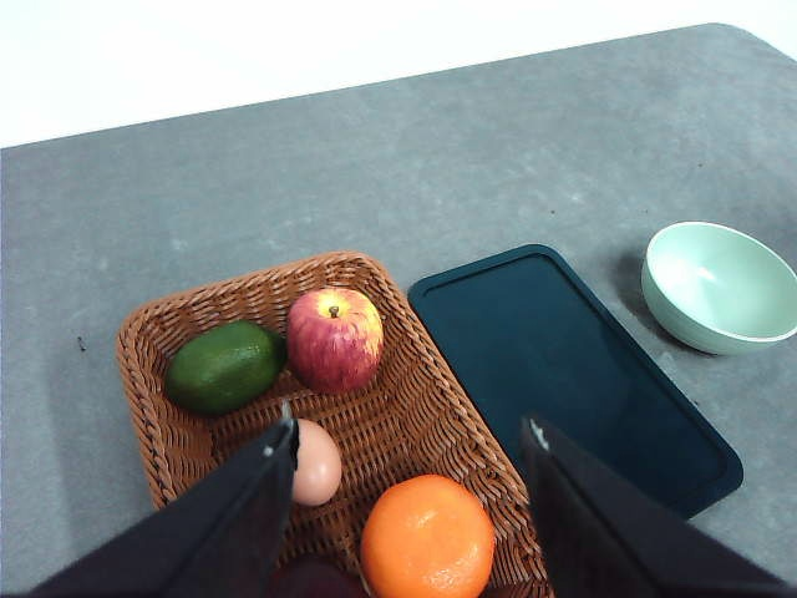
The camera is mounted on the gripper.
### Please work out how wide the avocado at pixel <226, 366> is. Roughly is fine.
around 0.06m

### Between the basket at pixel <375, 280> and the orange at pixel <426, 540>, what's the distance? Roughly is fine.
around 0.20m

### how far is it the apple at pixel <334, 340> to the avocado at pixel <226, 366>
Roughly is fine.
around 0.08m

